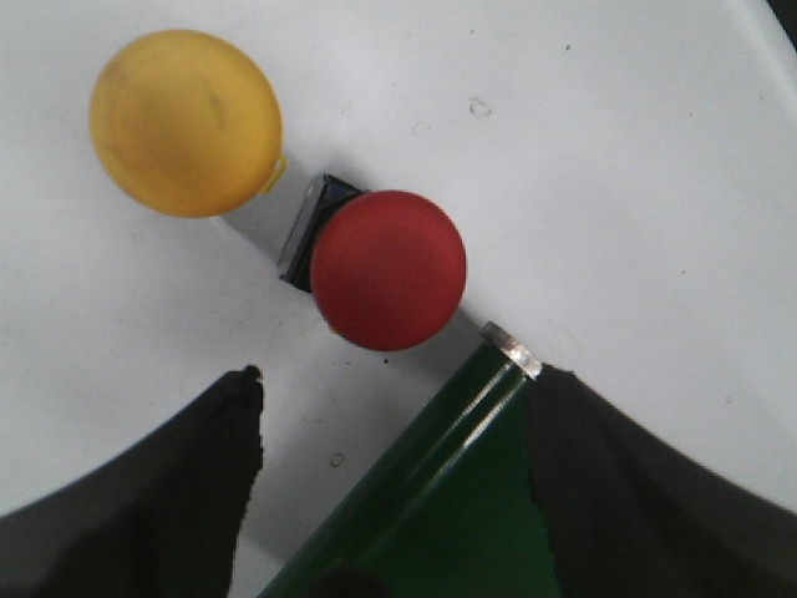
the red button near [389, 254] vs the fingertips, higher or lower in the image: higher
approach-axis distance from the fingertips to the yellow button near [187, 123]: 34 millimetres
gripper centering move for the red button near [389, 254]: left: 1 millimetre, up: 25 millimetres
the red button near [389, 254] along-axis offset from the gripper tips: 39 millimetres
